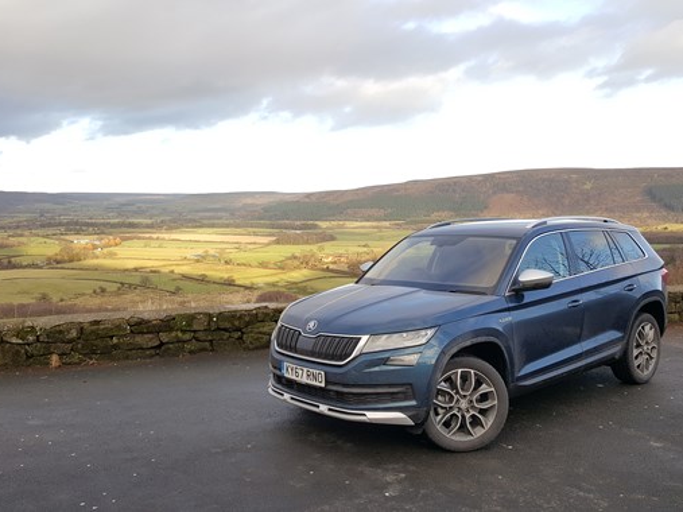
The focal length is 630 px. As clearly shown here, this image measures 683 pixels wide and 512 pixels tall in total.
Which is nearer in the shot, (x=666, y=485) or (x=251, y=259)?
(x=666, y=485)

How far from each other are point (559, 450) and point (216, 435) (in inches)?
102

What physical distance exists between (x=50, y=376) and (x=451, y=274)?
458 centimetres

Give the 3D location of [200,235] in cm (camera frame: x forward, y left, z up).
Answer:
(4011, 916, 135)

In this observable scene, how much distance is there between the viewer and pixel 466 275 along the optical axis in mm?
5349

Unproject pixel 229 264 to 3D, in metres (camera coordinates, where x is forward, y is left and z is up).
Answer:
(24.37, 4.39, -0.34)

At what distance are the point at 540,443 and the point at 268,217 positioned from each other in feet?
157

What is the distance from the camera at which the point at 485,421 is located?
4740 mm

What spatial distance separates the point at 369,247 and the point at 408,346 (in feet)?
57.2

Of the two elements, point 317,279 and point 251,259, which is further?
point 251,259

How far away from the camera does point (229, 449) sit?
4613 millimetres

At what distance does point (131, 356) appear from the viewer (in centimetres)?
755

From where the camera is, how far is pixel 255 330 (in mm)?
8106

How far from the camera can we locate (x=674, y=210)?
2954 cm

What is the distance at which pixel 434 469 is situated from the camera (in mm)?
4265

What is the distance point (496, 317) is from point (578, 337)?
1.21m

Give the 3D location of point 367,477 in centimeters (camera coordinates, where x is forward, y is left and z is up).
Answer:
(412, -17, -145)

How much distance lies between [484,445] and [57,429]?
3.42m

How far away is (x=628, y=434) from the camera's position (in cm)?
504

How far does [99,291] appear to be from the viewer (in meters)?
18.0

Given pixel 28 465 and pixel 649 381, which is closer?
pixel 28 465

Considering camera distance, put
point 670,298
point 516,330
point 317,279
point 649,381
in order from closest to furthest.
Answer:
point 516,330, point 649,381, point 670,298, point 317,279

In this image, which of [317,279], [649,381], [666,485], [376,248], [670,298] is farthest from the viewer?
[376,248]
